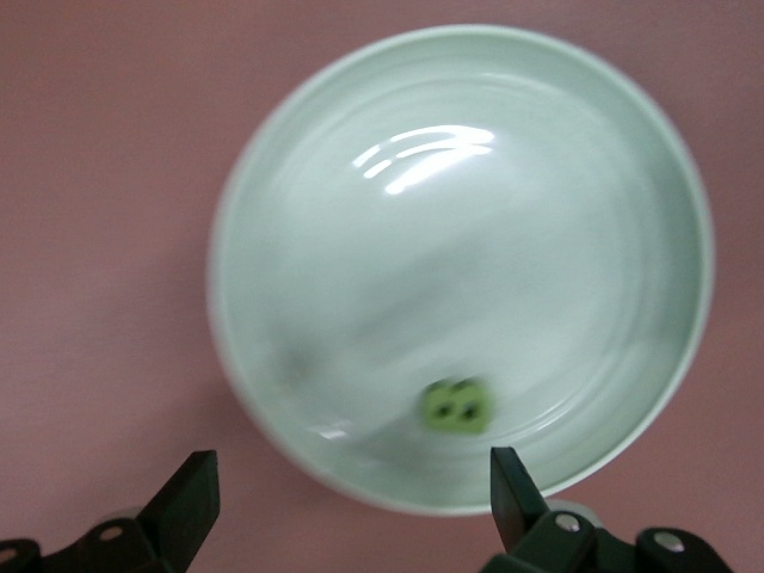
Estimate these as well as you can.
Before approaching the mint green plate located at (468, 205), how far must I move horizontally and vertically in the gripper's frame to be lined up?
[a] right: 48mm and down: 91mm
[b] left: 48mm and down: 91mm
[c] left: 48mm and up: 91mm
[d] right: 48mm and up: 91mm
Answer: [d]
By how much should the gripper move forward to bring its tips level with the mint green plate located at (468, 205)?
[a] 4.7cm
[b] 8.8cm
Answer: [a]
